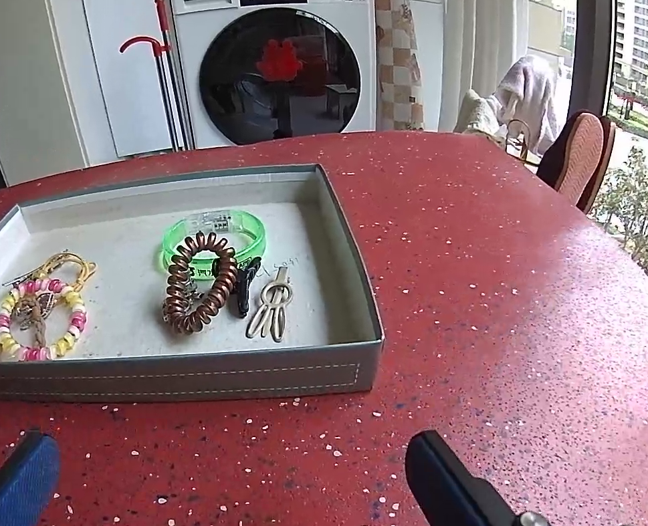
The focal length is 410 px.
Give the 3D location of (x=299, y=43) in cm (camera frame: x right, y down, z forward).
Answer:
(-4.0, -67.0, 112.8)

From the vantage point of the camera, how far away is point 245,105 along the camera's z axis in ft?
3.967

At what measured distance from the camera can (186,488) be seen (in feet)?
0.500

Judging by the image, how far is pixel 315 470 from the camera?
0.165 meters

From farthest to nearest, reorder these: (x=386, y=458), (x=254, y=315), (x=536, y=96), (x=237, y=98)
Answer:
1. (x=237, y=98)
2. (x=536, y=96)
3. (x=254, y=315)
4. (x=386, y=458)

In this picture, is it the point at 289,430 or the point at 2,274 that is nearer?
the point at 289,430

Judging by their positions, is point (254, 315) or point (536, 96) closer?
point (254, 315)

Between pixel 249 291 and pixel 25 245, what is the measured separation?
239 mm

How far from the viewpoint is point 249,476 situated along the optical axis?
6.31 inches

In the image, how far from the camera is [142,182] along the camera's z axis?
0.332m

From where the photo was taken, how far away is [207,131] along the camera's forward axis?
1.226 metres

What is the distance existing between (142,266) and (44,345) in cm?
9.6

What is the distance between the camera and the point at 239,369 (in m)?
0.179

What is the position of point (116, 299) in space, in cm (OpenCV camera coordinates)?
(-13.7, 2.3, 24.8)

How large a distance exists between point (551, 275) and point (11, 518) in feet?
1.147

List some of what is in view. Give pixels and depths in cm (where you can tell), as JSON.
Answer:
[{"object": "chair", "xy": [576, 163]}, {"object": "beige hair clip", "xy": [273, 306], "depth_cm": 23.9}, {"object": "brown coil hair tie", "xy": [198, 293]}, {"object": "pink-and-yellow bead bracelet", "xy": [41, 317]}, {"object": "shallow grey tray", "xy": [135, 379], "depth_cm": 17.4}, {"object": "green bangle", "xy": [251, 252]}]

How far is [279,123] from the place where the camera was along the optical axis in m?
1.267

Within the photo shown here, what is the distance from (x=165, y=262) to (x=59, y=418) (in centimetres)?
13.2
